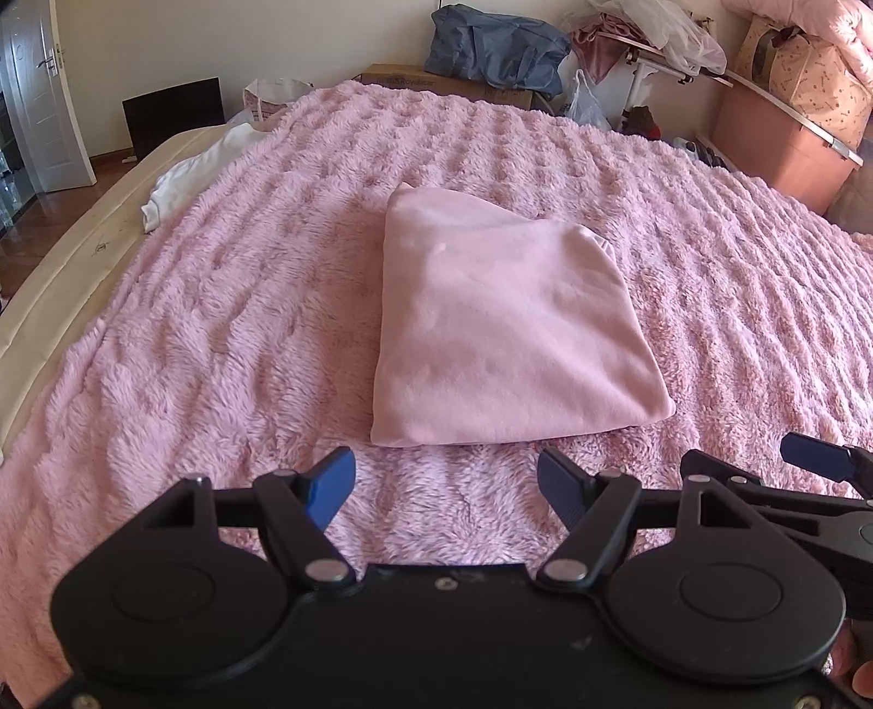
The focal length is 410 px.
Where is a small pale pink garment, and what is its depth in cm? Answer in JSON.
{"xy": [510, 328], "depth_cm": 33.1}
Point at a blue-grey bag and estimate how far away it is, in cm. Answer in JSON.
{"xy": [498, 50], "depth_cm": 118.1}
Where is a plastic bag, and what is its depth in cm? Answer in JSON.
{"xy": [265, 97], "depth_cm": 145.0}
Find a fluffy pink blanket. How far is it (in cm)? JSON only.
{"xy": [232, 353], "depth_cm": 33.3}
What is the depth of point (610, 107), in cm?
138.9
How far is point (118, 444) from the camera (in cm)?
25.8
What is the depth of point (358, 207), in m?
0.486
